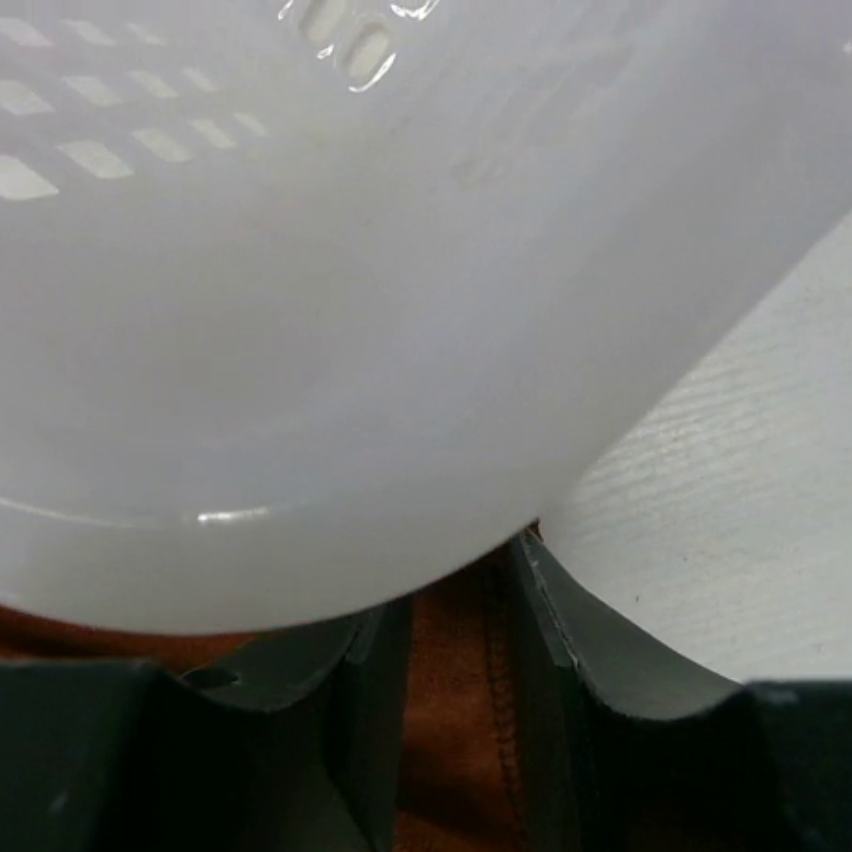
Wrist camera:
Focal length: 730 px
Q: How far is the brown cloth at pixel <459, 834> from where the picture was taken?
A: 173 mm
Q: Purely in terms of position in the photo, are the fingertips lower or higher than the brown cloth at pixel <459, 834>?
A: higher
